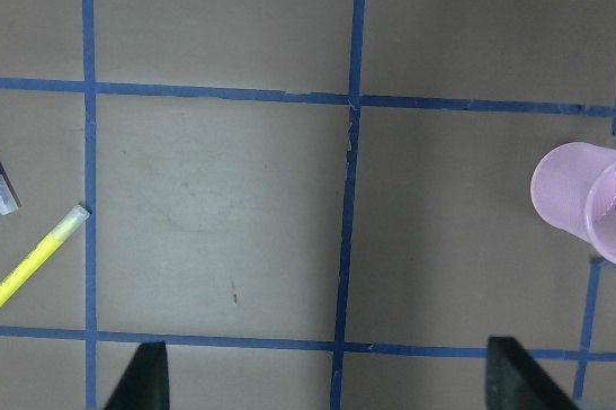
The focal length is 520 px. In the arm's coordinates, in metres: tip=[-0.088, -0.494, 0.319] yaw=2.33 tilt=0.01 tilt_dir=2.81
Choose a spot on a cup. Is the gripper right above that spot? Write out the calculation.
Cup: at (585, 184)
Spot straight below the gripper: (296, 186)
Gap right in the image ≈ 0.219 m
Gap up in the image ≈ 0.010 m
Image right, in the arm's axes = (cos(yaw), sin(yaw)) = (cos(2.33), sin(2.33)) = (-0.688, 0.725)
Image up, in the arm's axes = (-sin(yaw), cos(yaw)) = (-0.725, -0.688)
Move = gap right × image right + gap up × image up = 0.219 × (-0.688, 0.725) + 0.010 × (-0.725, -0.688) = (-0.158, 0.152) m
Goal = tip + move = (-0.088, -0.494) + (-0.158, 0.152) = (-0.246, -0.342) m
Distance to move = √((-0.158)² + 0.152²) = 0.219 m
Lined up (within 0.02 m)? 0.219 ≥ 0.02, so no
